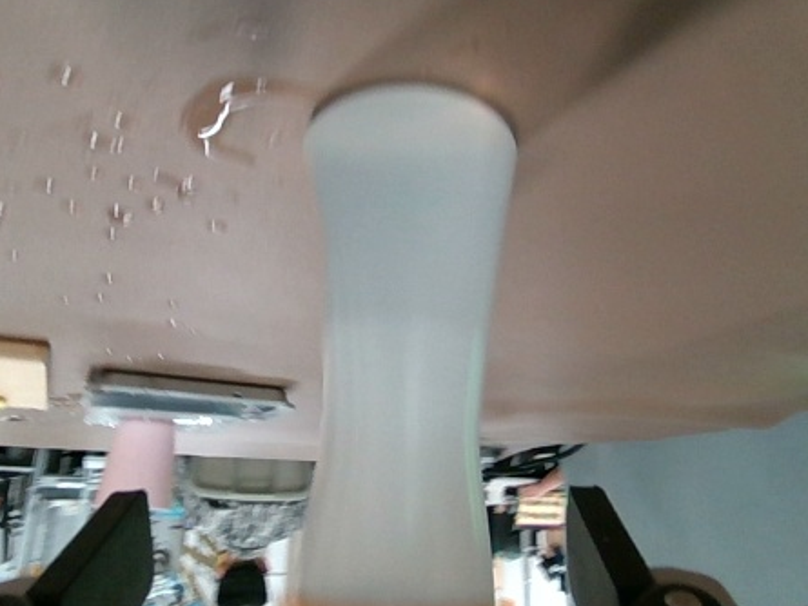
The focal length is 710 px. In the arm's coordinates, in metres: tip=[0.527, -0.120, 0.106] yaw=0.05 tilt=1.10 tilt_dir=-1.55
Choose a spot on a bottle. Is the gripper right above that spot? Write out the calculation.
Bottle: pixel (398, 400)
Where the gripper would land: (387, 73)
Gap right in the picture ≈ 0.007 m
Gap up in the picture ≈ -0.013 m
Picture right, in the arm's axes = (cos(yaw), sin(yaw)) = (cos(0.05), sin(0.05)) = (0.999, 0.050)
Picture up, in the arm's axes = (-sin(yaw), cos(yaw)) = (-0.050, 0.999)
Move = gap right × picture right + gap up × picture up = 0.007 × (0.999, 0.050) + (-0.013) × (-0.050, 0.999) = (0.008, -0.013) m
Goal = tip + move = (0.527, -0.120) + (0.008, -0.013) = (0.535, -0.133) m
Length of the move = √(0.008² + (-0.013)²) = 0.015 m
Lined up (within 0.02 m)? 0.015 < 0.02, so yes
